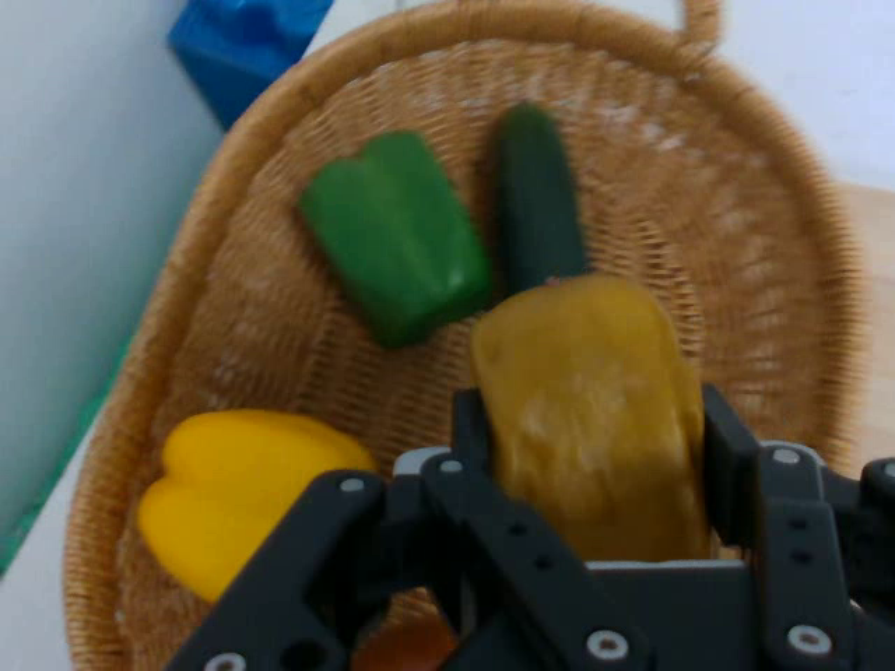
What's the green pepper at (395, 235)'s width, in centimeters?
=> 6.0 centimeters
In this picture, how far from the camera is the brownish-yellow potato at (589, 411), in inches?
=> 6.6 inches
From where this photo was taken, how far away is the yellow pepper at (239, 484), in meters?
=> 0.300 meters
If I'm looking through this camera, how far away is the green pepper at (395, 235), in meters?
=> 0.346 meters
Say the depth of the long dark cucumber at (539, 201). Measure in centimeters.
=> 36.1 centimeters
